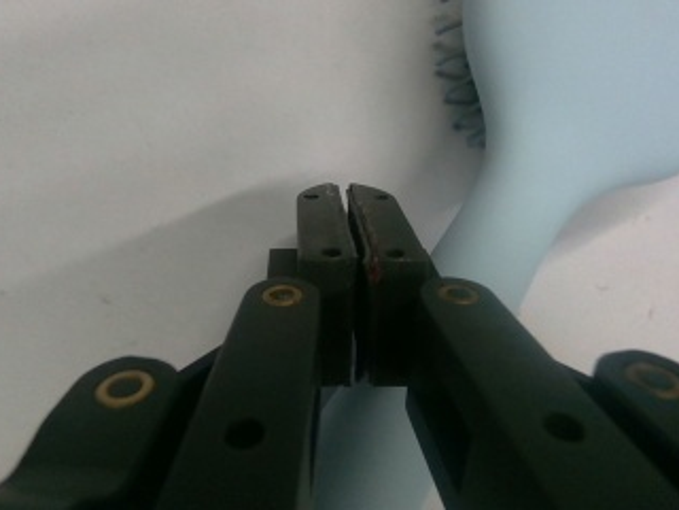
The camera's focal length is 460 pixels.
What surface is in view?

A plain white surface

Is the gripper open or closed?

Closed, or very nearly so

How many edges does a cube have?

A cube has 12 edges.

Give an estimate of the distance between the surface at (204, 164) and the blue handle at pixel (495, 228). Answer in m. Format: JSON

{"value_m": 0.068}

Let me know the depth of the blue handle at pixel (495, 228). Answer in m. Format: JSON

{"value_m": 0.095}

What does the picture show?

A dark robot gripper points toward a smooth light blue object with a narrow neck and dark, curly bristle-like strands at its edge, lying on a white surface.

